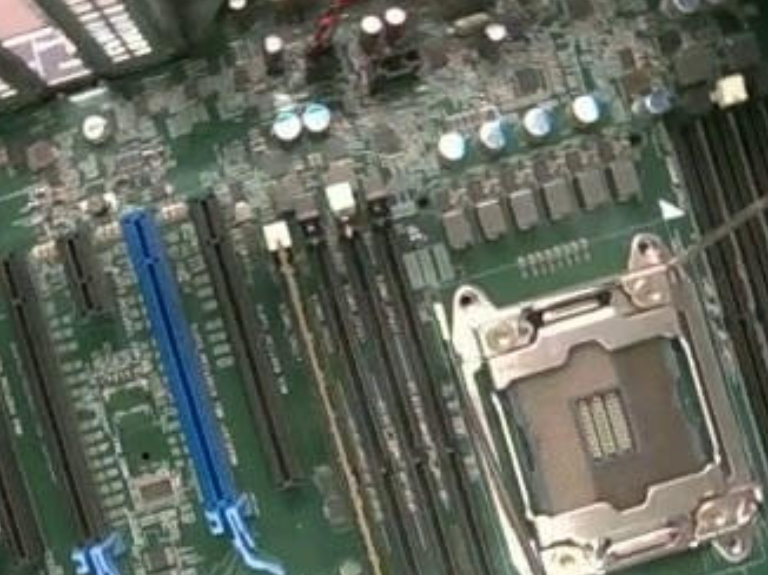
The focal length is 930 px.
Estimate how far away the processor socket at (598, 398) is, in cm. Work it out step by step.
True size ~ 8.3 cm
Endpoints: (568, 290), (644, 560)
Size in pixels = sqrt((644 - 568)**2 + (560 - 290)**2) = 280 px
Distance = focal length * true size / size in pixels = 930 * 8.3 / 280 = 27.6 cm
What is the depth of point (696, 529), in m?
0.28
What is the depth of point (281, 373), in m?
0.28
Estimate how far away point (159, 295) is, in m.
0.28
